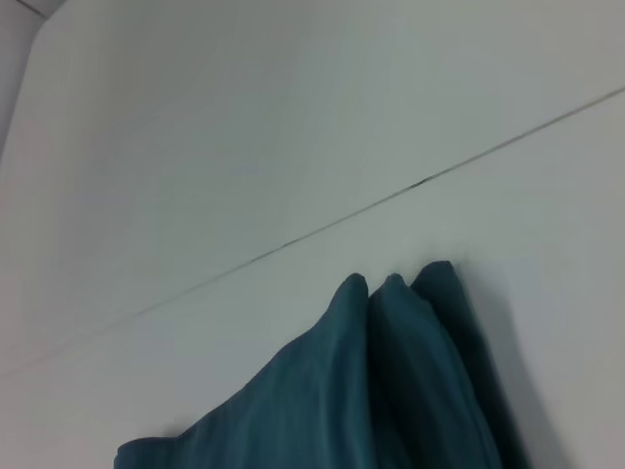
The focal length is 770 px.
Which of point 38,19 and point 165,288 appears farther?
point 38,19

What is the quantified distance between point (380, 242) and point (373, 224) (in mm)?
15

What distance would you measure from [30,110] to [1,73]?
0.095m

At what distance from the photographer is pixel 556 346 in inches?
13.78

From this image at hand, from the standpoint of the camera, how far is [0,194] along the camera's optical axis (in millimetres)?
1013

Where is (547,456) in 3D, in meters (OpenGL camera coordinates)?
(0.100, -0.095, -0.332)

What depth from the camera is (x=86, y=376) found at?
653 millimetres

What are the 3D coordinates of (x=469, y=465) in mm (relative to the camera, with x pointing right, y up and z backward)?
(66, -97, -325)

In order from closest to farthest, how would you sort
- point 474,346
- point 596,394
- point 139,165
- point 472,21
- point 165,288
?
point 596,394 < point 474,346 < point 472,21 < point 165,288 < point 139,165

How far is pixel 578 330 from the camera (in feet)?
1.133

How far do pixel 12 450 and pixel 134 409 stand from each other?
0.193 metres

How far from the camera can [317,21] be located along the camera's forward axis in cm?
61.4

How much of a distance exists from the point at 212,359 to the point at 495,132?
0.245 metres

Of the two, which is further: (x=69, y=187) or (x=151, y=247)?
(x=69, y=187)

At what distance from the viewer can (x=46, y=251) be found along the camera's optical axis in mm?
824

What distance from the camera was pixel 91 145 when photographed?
2.797 feet

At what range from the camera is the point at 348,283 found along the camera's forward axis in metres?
0.422

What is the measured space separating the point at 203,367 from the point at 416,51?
25.7cm

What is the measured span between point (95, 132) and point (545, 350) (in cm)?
63.8

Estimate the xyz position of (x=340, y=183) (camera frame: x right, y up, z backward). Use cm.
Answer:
(1.9, 3.4, -50.9)

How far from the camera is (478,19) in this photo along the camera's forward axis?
1.563 ft

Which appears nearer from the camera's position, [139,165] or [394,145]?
[394,145]

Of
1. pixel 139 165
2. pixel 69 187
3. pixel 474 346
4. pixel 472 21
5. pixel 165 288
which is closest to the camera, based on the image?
pixel 474 346
